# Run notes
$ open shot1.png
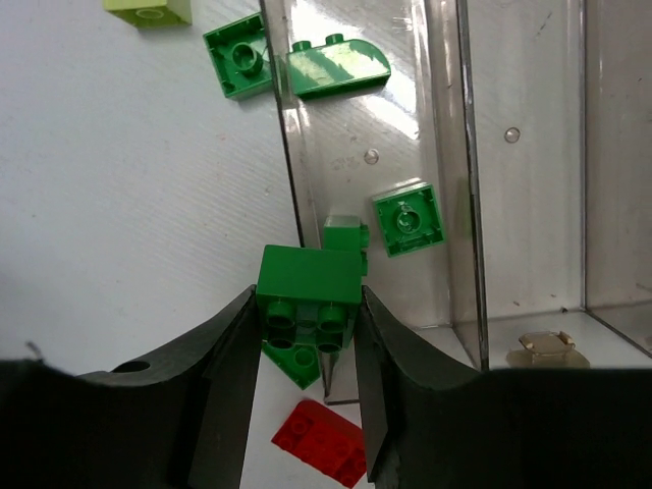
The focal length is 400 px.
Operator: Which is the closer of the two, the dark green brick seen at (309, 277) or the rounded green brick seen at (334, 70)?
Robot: the dark green brick
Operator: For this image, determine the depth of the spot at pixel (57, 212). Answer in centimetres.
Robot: about 24.8 centimetres
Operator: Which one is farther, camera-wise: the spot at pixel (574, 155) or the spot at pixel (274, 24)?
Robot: the spot at pixel (574, 155)
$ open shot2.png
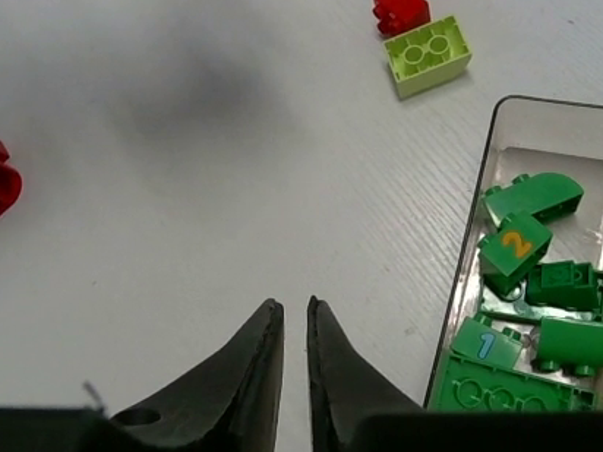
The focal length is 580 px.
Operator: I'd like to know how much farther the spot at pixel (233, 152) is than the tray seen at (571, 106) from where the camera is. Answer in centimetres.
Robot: about 12.1 centimetres
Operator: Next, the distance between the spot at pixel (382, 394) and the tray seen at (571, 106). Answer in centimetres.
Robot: about 24.2 centimetres
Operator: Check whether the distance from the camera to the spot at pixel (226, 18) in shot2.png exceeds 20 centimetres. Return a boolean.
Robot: true
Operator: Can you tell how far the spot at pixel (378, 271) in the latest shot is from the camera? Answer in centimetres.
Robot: about 34.4 centimetres
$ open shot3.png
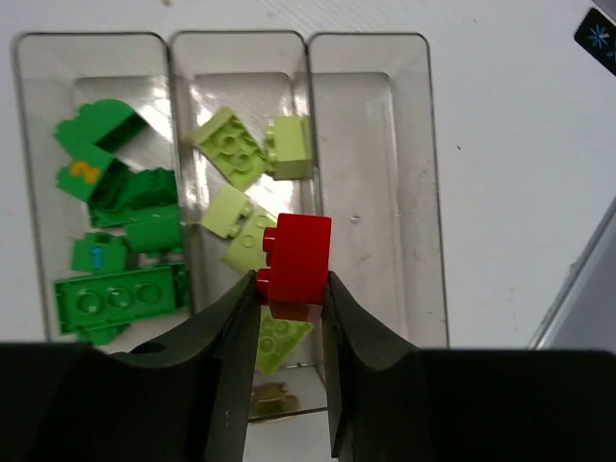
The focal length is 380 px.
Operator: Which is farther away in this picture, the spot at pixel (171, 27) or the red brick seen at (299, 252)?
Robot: the spot at pixel (171, 27)
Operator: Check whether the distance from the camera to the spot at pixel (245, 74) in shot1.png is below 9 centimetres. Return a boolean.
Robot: false
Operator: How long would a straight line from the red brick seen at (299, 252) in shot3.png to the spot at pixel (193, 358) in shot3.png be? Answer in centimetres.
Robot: about 6.8 centimetres
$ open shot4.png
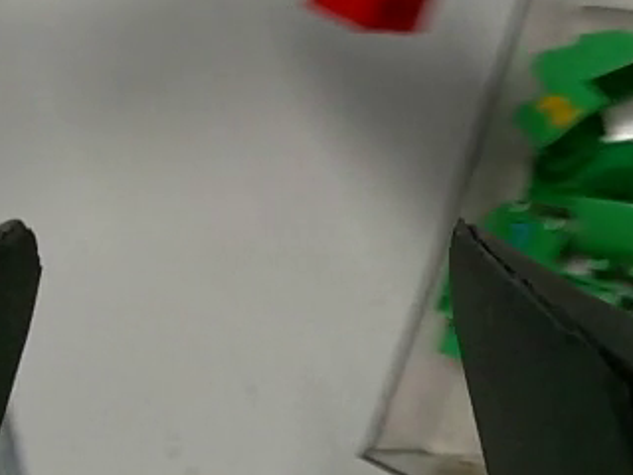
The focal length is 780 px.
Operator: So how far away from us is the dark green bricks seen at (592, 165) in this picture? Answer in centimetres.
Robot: about 32.6 centimetres
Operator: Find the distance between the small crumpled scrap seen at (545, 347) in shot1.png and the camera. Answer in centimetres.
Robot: about 21.1 centimetres
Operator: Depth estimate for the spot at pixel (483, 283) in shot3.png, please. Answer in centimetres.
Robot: about 31.2 centimetres
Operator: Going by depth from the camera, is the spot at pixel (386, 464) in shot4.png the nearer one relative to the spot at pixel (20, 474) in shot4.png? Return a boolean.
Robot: true
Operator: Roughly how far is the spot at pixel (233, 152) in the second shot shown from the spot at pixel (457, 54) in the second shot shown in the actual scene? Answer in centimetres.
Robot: about 15.9 centimetres
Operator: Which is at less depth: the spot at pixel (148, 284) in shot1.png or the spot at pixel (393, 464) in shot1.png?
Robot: the spot at pixel (393, 464) in shot1.png
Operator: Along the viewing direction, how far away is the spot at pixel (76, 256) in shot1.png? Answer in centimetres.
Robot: about 25.4 centimetres
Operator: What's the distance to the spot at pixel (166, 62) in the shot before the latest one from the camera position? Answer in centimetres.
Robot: about 20.8 centimetres
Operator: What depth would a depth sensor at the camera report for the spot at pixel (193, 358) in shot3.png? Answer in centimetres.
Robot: about 6.3 centimetres
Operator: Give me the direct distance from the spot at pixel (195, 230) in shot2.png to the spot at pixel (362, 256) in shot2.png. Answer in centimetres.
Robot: about 11.7 centimetres
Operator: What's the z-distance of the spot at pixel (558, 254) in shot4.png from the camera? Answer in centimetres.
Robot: about 31.8 centimetres
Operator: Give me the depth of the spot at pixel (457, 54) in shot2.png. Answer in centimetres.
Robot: about 35.6 centimetres
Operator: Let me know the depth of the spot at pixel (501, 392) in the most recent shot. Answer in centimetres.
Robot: about 12.2 centimetres
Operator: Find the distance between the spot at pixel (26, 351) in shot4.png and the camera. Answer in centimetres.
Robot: about 48.4 centimetres
